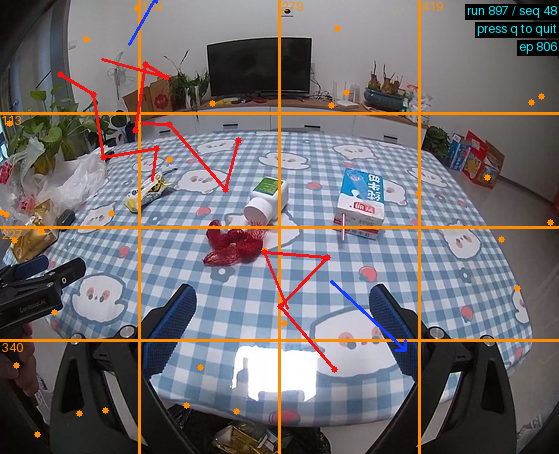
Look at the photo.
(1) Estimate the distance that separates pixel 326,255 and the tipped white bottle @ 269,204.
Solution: roughly 99 mm
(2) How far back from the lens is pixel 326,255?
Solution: roughly 265 mm
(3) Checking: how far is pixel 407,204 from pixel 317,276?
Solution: roughly 231 mm
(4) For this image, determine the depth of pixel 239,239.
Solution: roughly 254 mm
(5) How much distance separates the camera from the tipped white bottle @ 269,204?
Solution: roughly 279 mm
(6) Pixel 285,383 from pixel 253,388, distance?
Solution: roughly 29 mm
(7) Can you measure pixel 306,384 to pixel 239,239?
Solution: roughly 177 mm
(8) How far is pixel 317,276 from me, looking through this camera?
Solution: roughly 244 mm
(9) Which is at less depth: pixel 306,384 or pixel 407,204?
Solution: pixel 306,384
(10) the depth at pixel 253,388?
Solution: roughly 154 mm
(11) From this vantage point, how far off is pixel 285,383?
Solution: roughly 159 mm
